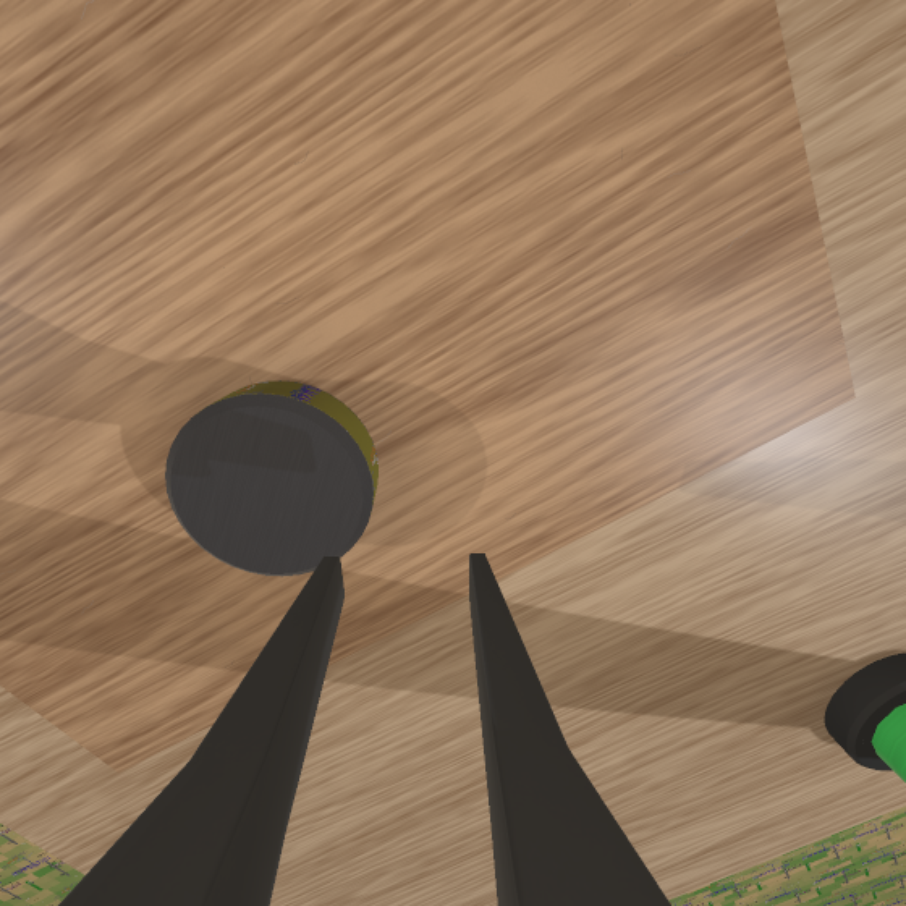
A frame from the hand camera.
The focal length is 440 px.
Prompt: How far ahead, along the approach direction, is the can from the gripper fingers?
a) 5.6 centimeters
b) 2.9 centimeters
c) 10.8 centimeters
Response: a

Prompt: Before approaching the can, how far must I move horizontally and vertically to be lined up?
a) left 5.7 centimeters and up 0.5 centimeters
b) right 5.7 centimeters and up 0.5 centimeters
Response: a

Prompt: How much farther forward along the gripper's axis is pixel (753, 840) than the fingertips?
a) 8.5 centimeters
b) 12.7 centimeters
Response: a

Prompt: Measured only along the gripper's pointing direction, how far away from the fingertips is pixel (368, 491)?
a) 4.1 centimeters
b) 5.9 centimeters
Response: b

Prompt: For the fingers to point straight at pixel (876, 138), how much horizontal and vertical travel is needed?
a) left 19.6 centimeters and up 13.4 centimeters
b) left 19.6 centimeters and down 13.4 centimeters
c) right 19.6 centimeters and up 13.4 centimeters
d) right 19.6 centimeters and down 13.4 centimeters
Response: c

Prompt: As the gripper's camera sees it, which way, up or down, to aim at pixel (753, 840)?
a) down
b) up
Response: a

